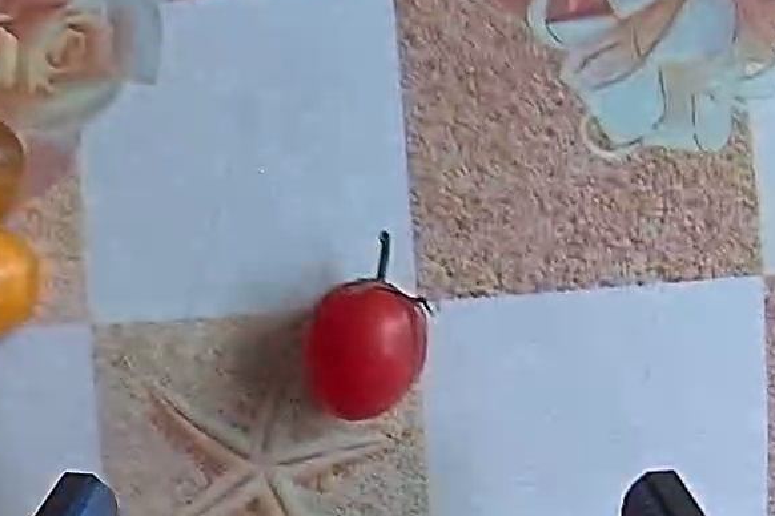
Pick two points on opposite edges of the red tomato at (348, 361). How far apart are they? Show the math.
Physical size ≈ 2.4 cm
Endpoints: (313, 399), (413, 294)
Size in the image = √((413 - 313)² + (399 - 294)²) = 145 px
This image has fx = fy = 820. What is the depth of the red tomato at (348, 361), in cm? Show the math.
Distance = focal length × physical size / size in the image = 820 × 2.4 / 145 = 13.6 cm
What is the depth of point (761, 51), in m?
0.14
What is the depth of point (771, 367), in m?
0.14
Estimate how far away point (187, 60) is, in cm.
15.5
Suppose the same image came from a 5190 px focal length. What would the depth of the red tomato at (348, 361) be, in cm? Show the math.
Distance = focal length × physical size / size in the image = 5190 × 2.4 / 145 = 85.9 cm
